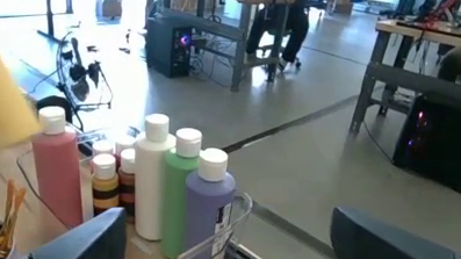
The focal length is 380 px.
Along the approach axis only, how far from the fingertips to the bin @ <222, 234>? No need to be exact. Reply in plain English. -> For the fingertips to be even with the bin @ <222, 234>, the arm must advance 0.23 m.
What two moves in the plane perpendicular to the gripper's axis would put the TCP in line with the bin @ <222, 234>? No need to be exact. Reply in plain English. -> To center the bin @ <222, 234> on the tool axis, the gripper moves 0.01 m to the right and 0.14 m down.
